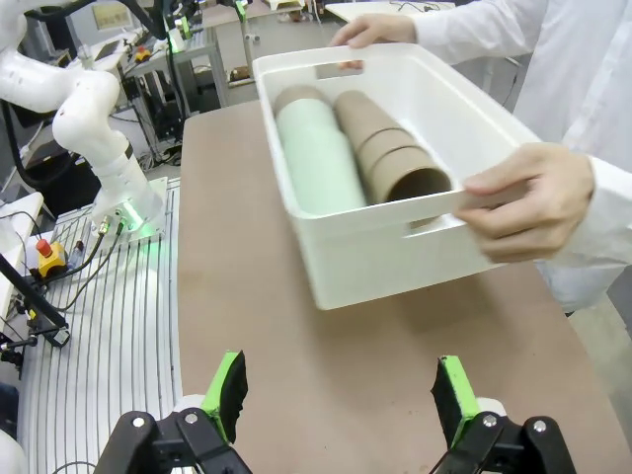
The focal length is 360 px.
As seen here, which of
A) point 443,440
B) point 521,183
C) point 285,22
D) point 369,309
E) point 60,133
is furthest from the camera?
point 285,22

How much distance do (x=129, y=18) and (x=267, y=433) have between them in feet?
10.26

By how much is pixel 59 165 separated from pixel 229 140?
168.4cm

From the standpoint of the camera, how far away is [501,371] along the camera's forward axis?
0.43 meters

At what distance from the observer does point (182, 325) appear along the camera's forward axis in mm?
528

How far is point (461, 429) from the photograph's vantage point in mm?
88

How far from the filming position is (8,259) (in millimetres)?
700

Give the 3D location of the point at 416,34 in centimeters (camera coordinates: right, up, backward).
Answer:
(16.2, 34.8, -48.9)

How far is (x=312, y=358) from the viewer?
479 mm

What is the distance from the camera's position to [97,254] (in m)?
0.82

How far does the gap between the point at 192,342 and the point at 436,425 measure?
1.218 ft

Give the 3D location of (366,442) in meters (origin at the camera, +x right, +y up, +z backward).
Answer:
(0.063, -0.245, -0.397)

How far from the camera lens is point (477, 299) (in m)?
0.51

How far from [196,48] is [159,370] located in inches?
79.38

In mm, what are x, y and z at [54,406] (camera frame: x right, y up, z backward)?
(-565, -342, -562)

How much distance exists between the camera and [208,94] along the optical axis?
2.55 metres

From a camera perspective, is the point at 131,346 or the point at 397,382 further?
the point at 131,346

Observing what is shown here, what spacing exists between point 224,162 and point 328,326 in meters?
0.48

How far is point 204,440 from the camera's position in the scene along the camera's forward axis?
81mm

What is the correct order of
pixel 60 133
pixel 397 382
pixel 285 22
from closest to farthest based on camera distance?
pixel 397 382
pixel 60 133
pixel 285 22

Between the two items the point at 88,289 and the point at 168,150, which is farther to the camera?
the point at 168,150

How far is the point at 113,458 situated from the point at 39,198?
3.799 feet

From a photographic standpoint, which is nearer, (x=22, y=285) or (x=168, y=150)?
(x=22, y=285)
